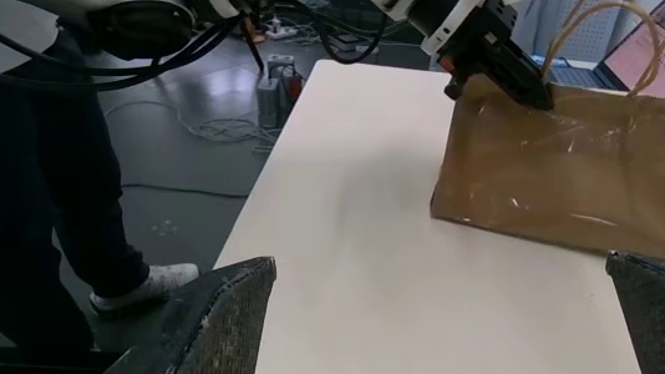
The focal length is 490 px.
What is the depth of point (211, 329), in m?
0.070
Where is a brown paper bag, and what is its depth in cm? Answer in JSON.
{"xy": [599, 172], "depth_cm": 40.0}
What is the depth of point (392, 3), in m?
0.357
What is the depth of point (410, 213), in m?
0.431
